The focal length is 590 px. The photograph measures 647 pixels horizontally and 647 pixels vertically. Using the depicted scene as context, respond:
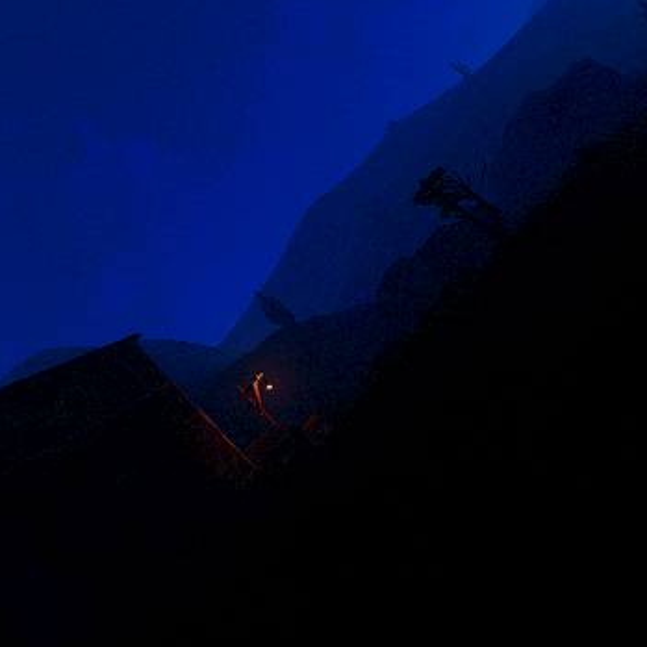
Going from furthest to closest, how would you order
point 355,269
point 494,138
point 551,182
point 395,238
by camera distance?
1. point 355,269
2. point 395,238
3. point 494,138
4. point 551,182

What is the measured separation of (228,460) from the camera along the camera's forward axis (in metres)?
19.2

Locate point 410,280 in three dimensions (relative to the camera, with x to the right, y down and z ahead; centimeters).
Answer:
(495, -252, 3506)

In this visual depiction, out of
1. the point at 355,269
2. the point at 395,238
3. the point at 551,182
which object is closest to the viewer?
the point at 551,182

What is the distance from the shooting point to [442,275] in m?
33.4

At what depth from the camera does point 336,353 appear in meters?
39.1

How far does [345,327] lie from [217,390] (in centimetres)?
1010

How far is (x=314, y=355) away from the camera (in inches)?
1514

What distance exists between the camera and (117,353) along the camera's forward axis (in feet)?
63.9

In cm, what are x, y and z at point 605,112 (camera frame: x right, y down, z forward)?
(1878, -1422, 4045)

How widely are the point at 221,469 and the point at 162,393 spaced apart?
3.16m

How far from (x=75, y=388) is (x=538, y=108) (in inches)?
1576

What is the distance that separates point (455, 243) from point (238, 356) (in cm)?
3621

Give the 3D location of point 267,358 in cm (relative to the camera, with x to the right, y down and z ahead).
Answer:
(-369, 225, 3869)

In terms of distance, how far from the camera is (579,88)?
137 ft

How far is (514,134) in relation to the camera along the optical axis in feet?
149

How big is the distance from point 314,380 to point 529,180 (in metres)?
24.2

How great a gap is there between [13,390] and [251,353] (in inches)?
1014

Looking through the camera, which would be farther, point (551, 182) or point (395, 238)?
point (395, 238)

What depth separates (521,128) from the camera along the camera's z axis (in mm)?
44994

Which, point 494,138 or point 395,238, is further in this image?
point 395,238

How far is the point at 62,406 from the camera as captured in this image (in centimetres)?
1670
